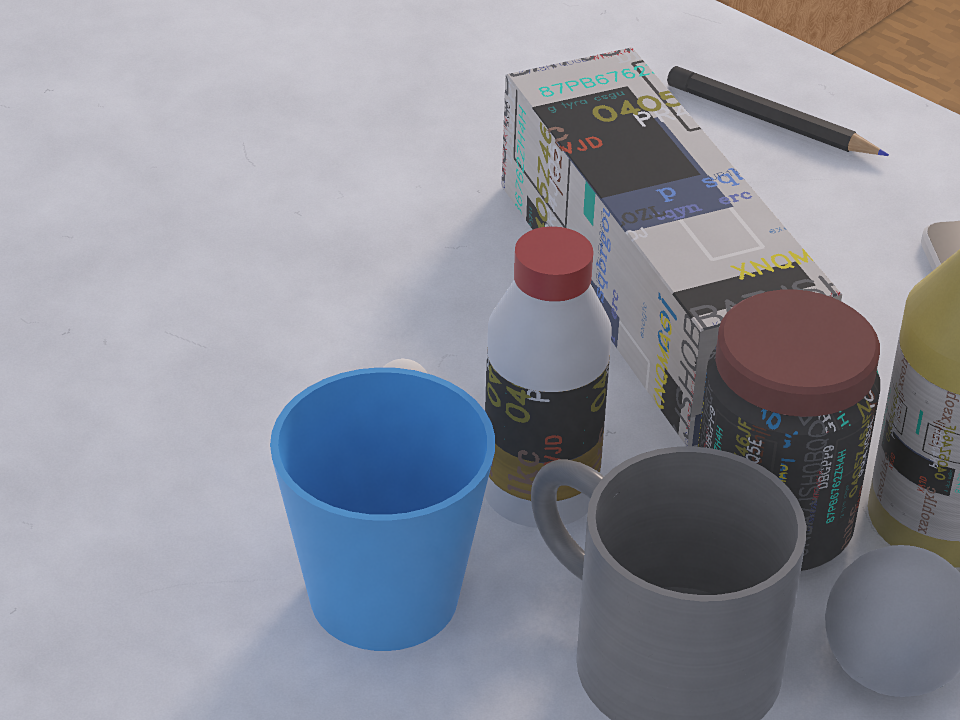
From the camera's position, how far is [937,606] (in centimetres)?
81.4

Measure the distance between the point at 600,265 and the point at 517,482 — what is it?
13.7cm

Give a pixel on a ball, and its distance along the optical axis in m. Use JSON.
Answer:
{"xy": [896, 621], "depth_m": 0.812}

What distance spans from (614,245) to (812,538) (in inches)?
6.65

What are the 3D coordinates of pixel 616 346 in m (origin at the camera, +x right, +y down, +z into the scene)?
(0.061, -0.006, 0.999)

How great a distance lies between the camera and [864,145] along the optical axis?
1.111 metres

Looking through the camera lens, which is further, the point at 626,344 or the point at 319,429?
the point at 626,344

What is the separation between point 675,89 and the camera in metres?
1.159

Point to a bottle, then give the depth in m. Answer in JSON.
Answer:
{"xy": [546, 372], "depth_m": 0.858}

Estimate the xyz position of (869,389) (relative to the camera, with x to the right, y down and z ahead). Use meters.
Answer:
(0.148, 0.011, 0.848)

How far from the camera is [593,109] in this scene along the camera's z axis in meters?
1.026

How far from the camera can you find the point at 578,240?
0.855 metres

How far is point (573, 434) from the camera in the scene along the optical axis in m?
0.882

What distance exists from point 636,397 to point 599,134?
125mm

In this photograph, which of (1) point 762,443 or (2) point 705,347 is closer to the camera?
(1) point 762,443

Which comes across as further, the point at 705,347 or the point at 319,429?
the point at 705,347

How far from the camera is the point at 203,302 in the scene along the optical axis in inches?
40.09

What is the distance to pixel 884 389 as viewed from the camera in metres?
0.983

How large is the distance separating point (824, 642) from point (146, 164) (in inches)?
16.91
